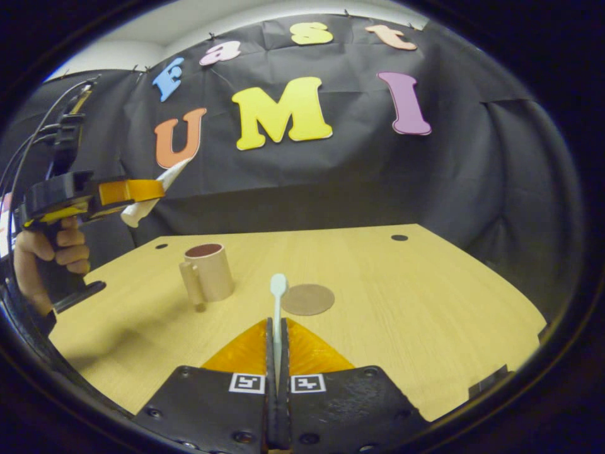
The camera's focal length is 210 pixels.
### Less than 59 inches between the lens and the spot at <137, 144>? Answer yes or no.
Yes.

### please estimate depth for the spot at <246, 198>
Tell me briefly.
The spot at <246, 198> sits about 28.4 inches away.

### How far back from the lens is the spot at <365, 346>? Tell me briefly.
8.2 inches from the camera.

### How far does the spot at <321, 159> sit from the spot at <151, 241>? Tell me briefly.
I'd say 33.5 inches.

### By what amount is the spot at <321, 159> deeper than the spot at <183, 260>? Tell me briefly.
Estimated 5.3 inches.

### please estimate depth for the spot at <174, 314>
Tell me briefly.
10.8 inches or so.

